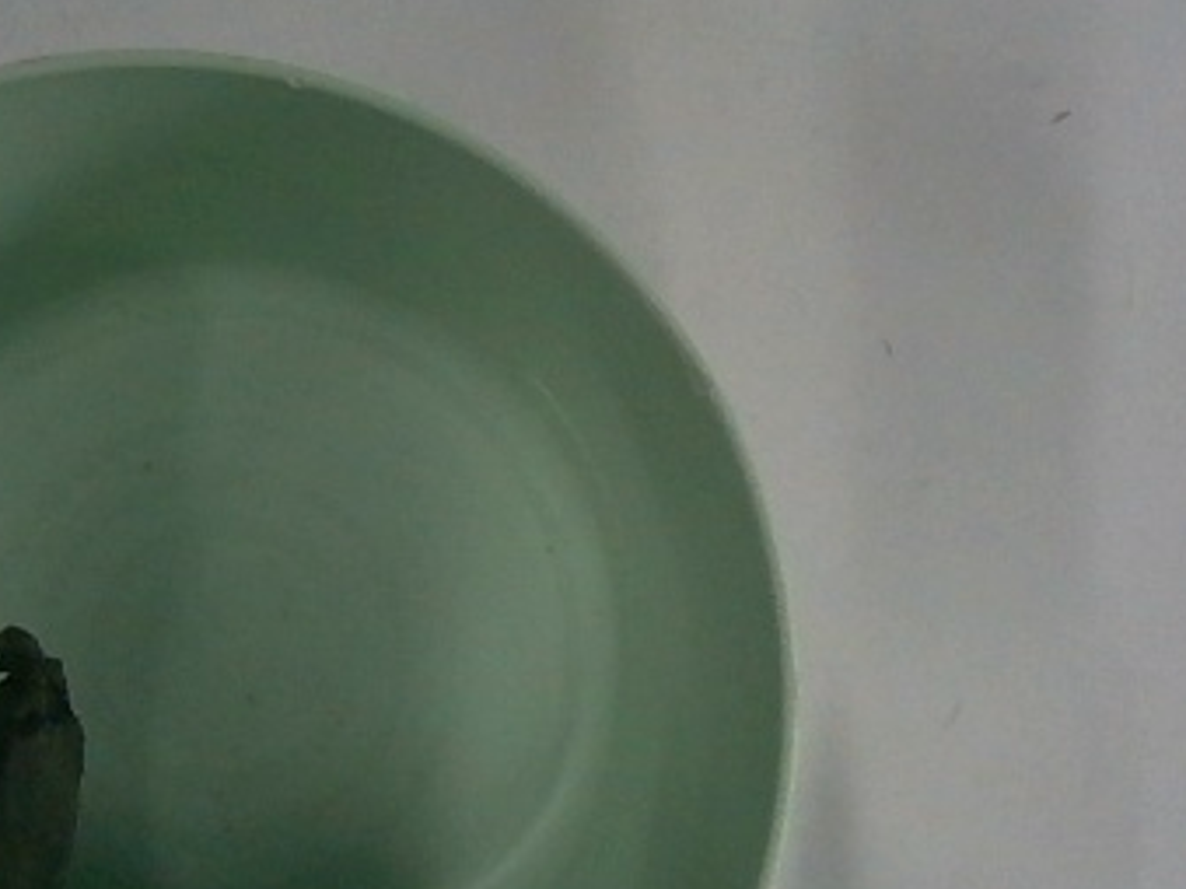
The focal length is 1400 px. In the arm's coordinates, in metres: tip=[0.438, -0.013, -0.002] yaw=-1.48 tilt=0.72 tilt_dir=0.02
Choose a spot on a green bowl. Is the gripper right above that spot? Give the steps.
Green bowl: at (127, 649)
Spot straight below the gripper: (582, 690)
Offset right in the image ≈ -0.054 m
Offset up in the image ≈ 0.003 m
Image right, in the arm's axes = (cos(yaw), sin(yaw)) = (cos(-1.48), sin(-1.48)) = (0.091, -0.996)
Image up, in the arm's axes = (-sin(yaw), cos(yaw)) = (0.996, 0.091)
Move = offset right × image right + offset up × image up = -0.054 × (0.091, -0.996) + 0.003 × (0.996, 0.091) = (-0.002, 0.054) m
Target = tip + move = (0.438, -0.013) + (-0.002, 0.054) = (0.436, 0.041) m
Length of the move = √((-0.002)² + 0.054²) = 0.054 m
Lined up (within 0.02 m)? 0.054 ≥ 0.02, so no
